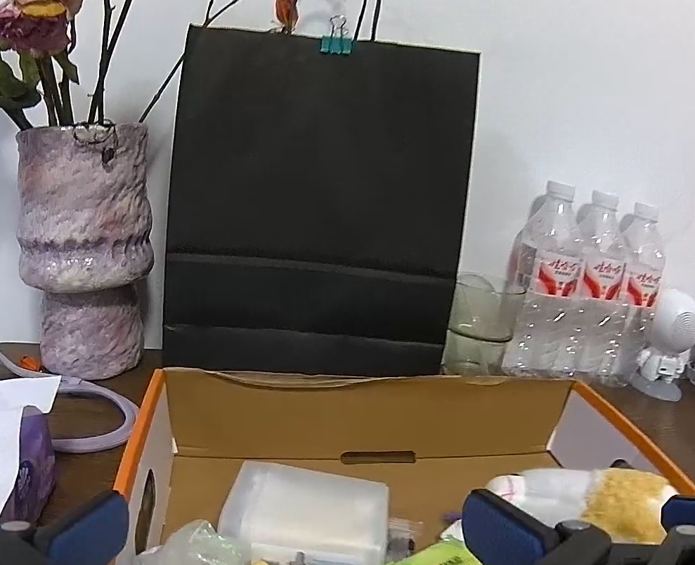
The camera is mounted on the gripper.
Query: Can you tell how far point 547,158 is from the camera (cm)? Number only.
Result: 56.7
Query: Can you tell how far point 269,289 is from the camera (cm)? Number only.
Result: 45.3
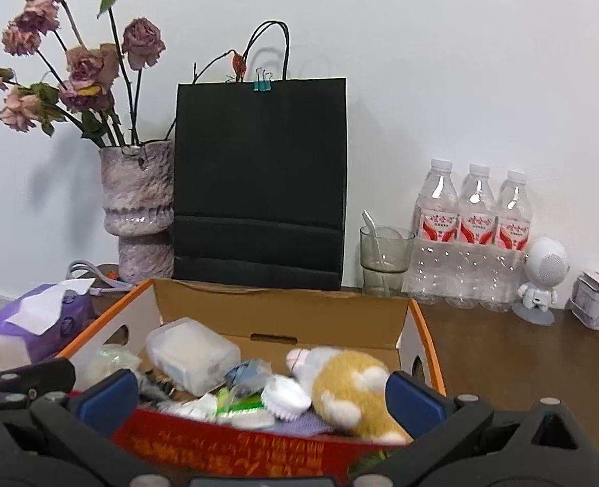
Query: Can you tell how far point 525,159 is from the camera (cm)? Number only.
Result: 54.1
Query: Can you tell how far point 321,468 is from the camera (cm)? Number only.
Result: 23.3
